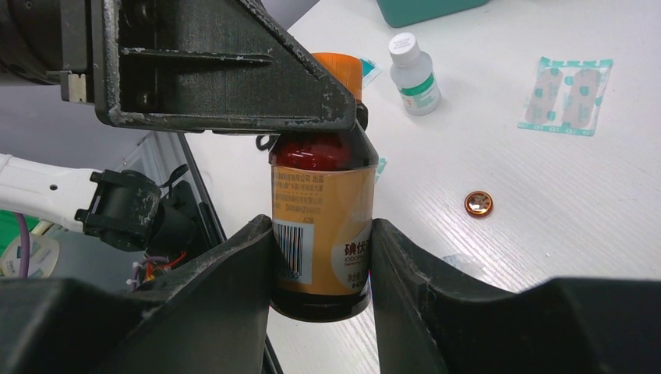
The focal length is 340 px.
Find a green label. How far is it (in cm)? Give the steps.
Pixel: (414, 91)
Endpoints: (404, 94), (433, 80)
Apparent size = √((433 - 404)² + (94 - 80)²) = 32 px
True size ≈ 3.4 cm
Depth = focal length · true size / apparent size = 340 · 3.4 / 32 = 36.1 cm
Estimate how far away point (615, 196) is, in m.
0.285
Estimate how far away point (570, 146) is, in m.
0.317
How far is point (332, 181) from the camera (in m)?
0.116
